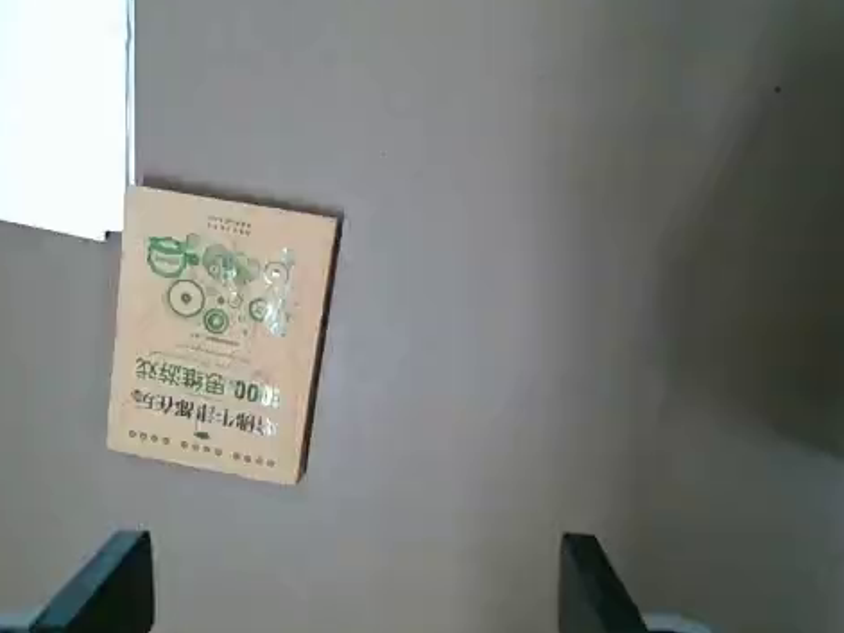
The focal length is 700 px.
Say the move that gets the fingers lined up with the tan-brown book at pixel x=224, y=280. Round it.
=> Left 14 cm and up 3 cm.
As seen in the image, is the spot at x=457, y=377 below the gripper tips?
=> No.
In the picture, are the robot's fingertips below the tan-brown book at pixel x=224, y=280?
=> Yes.
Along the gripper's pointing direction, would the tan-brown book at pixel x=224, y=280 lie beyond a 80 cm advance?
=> No.
